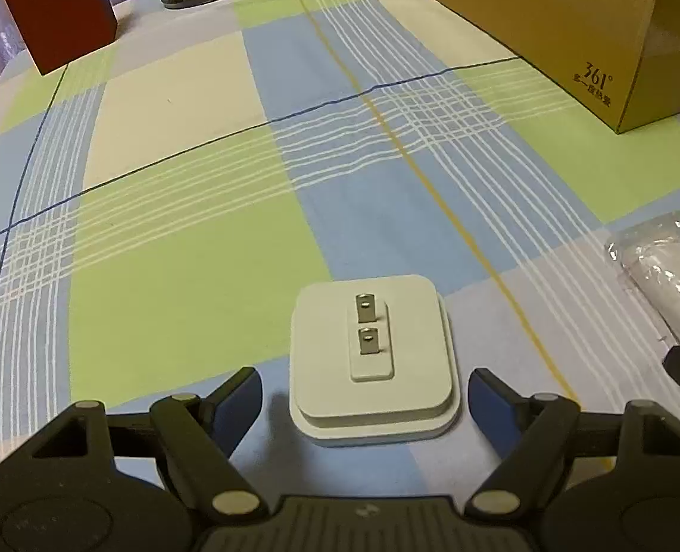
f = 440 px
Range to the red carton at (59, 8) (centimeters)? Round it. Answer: The depth is 36 centimeters.
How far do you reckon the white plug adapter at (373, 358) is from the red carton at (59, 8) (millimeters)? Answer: Around 513 millimeters.
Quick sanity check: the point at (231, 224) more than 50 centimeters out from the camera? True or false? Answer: false
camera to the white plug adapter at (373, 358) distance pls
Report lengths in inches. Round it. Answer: 6 inches, roughly.
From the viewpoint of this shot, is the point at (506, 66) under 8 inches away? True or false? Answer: false
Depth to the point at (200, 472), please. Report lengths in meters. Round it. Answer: Its depth is about 0.07 meters.
